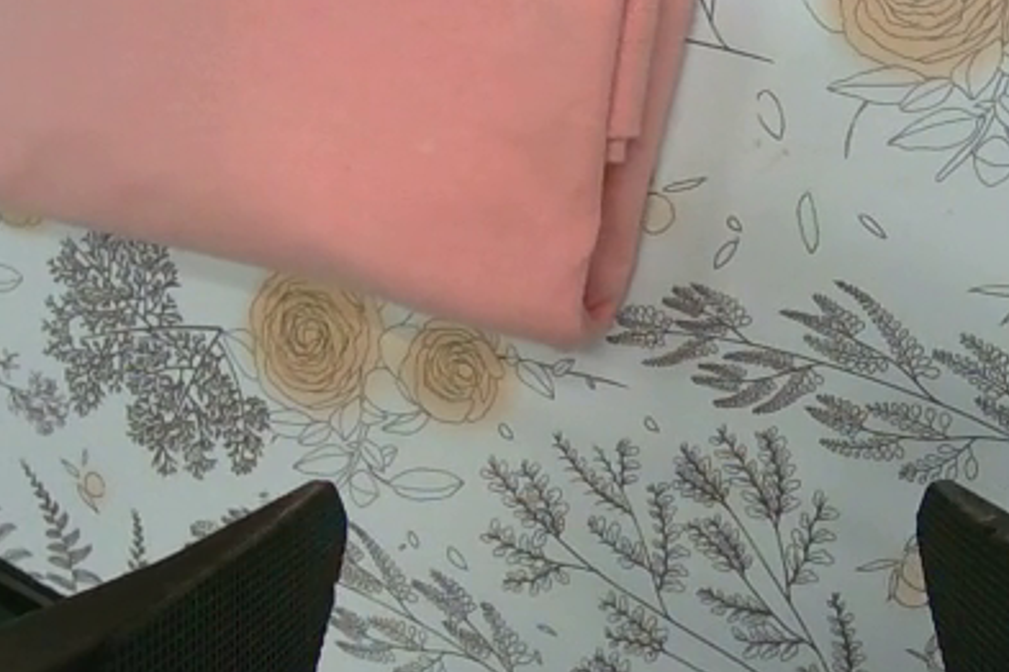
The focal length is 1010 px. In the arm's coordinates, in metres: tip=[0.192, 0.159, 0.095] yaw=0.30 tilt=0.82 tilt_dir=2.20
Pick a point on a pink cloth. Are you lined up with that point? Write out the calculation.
Pink cloth: pixel (309, 11)
Spot straight below the gripper: (753, 421)
Offset right in the image ≈ -0.090 m
Offset up in the image ≈ 0.089 m
Image right, in the arm's axes = (cos(yaw), sin(yaw)) = (cos(0.30), sin(0.30)) = (0.955, 0.296)
Image up, in the arm's axes = (-sin(yaw), cos(yaw)) = (-0.296, 0.955)
Move = offset right × image right + offset up × image up = -0.090 × (0.955, 0.296) + 0.089 × (-0.296, 0.955) = (-0.112, 0.058) m
Target = tip + move = (0.192, 0.159) + (-0.112, 0.058) = (0.080, 0.217) m
Length of the move = √((-0.112)² + 0.058²) = 0.126 m
Lined up (within 0.02 m)? 0.126 ≥ 0.02, so no
